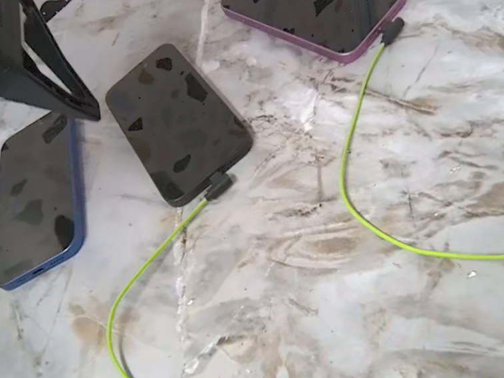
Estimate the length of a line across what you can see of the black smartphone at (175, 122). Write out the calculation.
Physical size ≈ 7.2 cm
Opposite edges: (137, 154), (215, 90)
Size in the image = √((215 - 137)² + (154 - 90)²) = 101 px
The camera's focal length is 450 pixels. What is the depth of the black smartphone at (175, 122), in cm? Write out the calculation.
Distance = focal length · physical size / size in the image = 450 · 7.2 / 101 = 32.1 cm
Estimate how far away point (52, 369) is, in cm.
27.1
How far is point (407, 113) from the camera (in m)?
0.271
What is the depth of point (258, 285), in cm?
25.1
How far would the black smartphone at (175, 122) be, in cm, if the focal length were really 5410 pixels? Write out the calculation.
Distance = focal length · physical size / size in the image = 5410 · 7.2 / 101 = 385.7 cm
